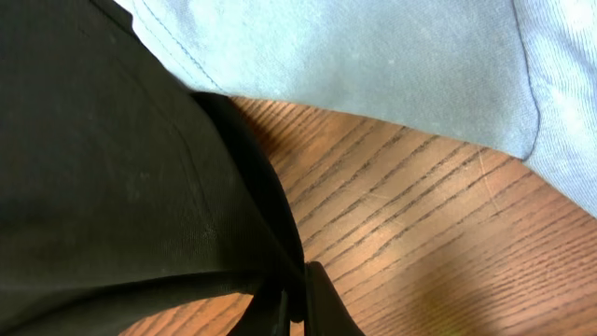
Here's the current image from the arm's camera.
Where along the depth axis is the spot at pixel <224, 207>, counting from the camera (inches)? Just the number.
6.0
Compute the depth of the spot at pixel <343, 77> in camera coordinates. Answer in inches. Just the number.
4.9
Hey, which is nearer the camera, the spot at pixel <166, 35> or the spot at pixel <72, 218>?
spot at pixel <166, 35>
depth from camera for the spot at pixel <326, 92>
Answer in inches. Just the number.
5.0
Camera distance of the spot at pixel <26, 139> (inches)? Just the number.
6.2
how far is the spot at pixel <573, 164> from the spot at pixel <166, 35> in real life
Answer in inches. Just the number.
6.9
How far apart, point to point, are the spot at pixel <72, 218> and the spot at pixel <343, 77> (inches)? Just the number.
6.6
